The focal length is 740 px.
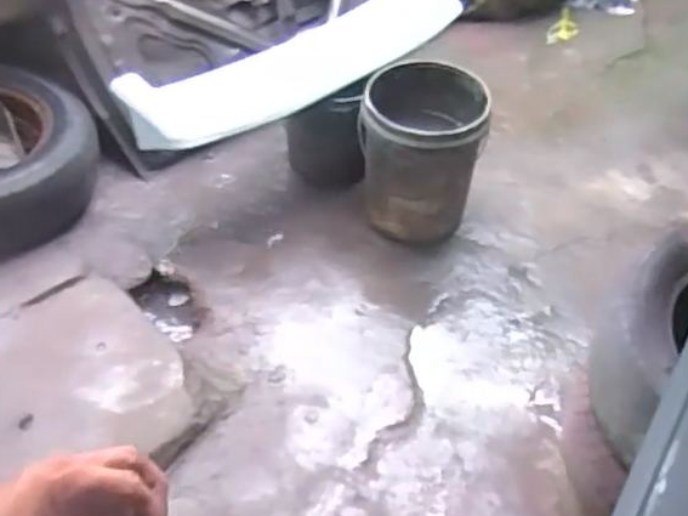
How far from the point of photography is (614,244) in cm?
184.7

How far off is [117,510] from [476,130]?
4.168ft

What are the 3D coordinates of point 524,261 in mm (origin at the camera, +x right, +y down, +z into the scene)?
(437, 9, 1765)

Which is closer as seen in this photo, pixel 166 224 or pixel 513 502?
pixel 513 502

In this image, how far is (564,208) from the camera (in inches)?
79.05

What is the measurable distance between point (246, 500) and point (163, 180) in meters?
0.900

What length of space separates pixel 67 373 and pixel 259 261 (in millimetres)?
520

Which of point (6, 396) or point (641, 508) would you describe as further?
point (6, 396)

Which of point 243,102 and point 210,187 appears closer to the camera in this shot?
point 243,102

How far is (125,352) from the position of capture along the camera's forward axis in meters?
1.558

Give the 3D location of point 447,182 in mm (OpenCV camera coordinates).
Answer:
(235, -171, 1672)

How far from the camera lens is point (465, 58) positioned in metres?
2.224

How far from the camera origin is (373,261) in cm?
181.6

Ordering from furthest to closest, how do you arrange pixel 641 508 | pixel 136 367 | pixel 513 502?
1. pixel 136 367
2. pixel 513 502
3. pixel 641 508

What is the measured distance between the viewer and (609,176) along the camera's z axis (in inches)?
78.34

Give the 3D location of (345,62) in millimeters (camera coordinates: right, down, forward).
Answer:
(4, -471, 1785)

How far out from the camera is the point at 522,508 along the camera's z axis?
1375 mm

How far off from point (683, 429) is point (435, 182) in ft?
3.355

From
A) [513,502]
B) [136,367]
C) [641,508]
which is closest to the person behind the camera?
[641,508]

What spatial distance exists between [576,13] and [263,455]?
1.818 metres

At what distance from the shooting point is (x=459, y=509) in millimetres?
1390

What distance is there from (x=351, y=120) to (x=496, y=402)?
71.6 centimetres

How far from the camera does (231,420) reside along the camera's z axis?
1.504 meters
